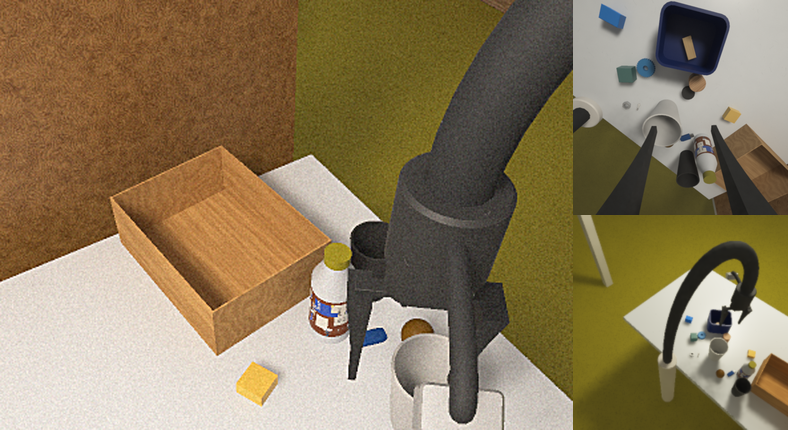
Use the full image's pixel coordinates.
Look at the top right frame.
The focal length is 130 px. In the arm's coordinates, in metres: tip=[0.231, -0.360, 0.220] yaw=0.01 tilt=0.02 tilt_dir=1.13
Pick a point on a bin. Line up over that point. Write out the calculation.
Bin: at (701, 33)
Where the gripper would land: (682, 88)
Offset right in the picture ≈ 0.044 m
Offset up in the picture ≈ 0.125 m
Picture right, in the arm's axes = (cos(yaw), sin(yaw)) = (cos(0.01), sin(0.01)) = (1.000, 0.010)
Picture up, in the arm's axes = (-sin(yaw), cos(yaw)) = (-0.010, 1.000)
Move = offset right * picture right + offset up * picture up = 0.044 * (1.000, 0.010) + 0.125 * (-0.010, 1.000) = (0.043, 0.125) m
New position = tip + move = (0.231, -0.360) + (0.043, 0.125) = (0.274, -0.235) m
Distance to move = sqrt(0.043^2 + 0.125^2) = 0.132 m
Lined up already (within 0.02 m)? 0.132 >= 0.02, so no
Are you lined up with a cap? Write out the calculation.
Cap: at (687, 93)
Where the gripper would land: (682, 88)
Offset right in the picture ≈ 0.013 m
Offset up in the picture ≈ -0.009 m
Picture right, in the arm's axes = (cos(yaw), sin(yaw)) = (cos(0.01), sin(0.01)) = (1.000, 0.010)
Picture up, in the arm's axes = (-sin(yaw), cos(yaw)) = (-0.010, 1.000)
Move = offset right * picture right + offset up * picture up = 0.013 * (1.000, 0.010) + (-0.009) * (-0.010, 1.000) = (0.013, -0.009) m
New position = tip + move = (0.231, -0.360) + (0.013, -0.009) = (0.244, -0.369) m
Distance to move = sqrt(0.013^2 + (-0.009)^2) = 0.016 m
Lined up (within 0.02 m)? 0.016 < 0.02, so yes
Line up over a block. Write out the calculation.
Block: at (689, 47)
Where the gripper would land: (682, 88)
Offset right in the picture ≈ 0.016 m
Offset up in the picture ≈ 0.098 m
Picture right, in the arm's axes = (cos(yaw), sin(yaw)) = (cos(0.01), sin(0.01)) = (1.000, 0.010)
Picture up, in the arm's axes = (-sin(yaw), cos(yaw)) = (-0.010, 1.000)
Move = offset right * picture right + offset up * picture up = 0.016 * (1.000, 0.010) + 0.098 * (-0.010, 1.000) = (0.015, 0.098) m
New position = tip + move = (0.231, -0.360) + (0.015, 0.098) = (0.246, -0.262) m
Distance to move = sqrt(0.015^2 + 0.098^2) = 0.099 m
Lined up already (within 0.02 m)? 0.099 >= 0.02, so no
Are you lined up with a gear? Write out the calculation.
Gear: at (642, 68)
Where the gripper would land: (682, 88)
Offset right in the picture ≈ -0.094 m
Offset up in the picture ≈ 0.056 m
Picture right, in the arm's axes = (cos(yaw), sin(yaw)) = (cos(0.01), sin(0.01)) = (1.000, 0.010)
Picture up, in the arm's axes = (-sin(yaw), cos(yaw)) = (-0.010, 1.000)
Move = offset right * picture right + offset up * picture up = -0.094 * (1.000, 0.010) + 0.056 * (-0.010, 1.000) = (-0.095, 0.055) m
New position = tip + move = (0.231, -0.360) + (-0.095, 0.055) = (0.136, -0.305) m
Distance to move = sqrt((-0.095)^2 + 0.055^2) = 0.110 m
Lined up (within 0.02 m)? 0.110 >= 0.02, so no
